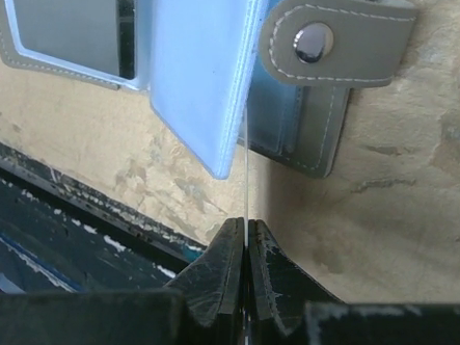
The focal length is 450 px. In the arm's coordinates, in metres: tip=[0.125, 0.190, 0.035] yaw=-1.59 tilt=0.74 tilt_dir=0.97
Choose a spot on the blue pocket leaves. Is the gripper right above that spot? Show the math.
Blue pocket leaves: pixel (205, 22)
Spot straight below the gripper: (296, 196)
Offset right in the image ≈ -0.021 m
Offset up in the image ≈ 0.065 m
Image right, in the arm's axes = (cos(yaw), sin(yaw)) = (cos(-1.59), sin(-1.59)) = (-0.019, -1.000)
Image up, in the arm's axes = (-sin(yaw), cos(yaw)) = (1.000, -0.019)
Move = offset right × image right + offset up × image up = -0.021 × (-0.019, -1.000) + 0.065 × (1.000, -0.019) = (0.065, 0.020) m
Goal = tip + move = (0.125, 0.190) + (0.065, 0.020) = (0.190, 0.210) m
Distance to move = √(0.065² + 0.020²) = 0.068 m
Lined up (within 0.02 m)? 0.068 ≥ 0.02, so no
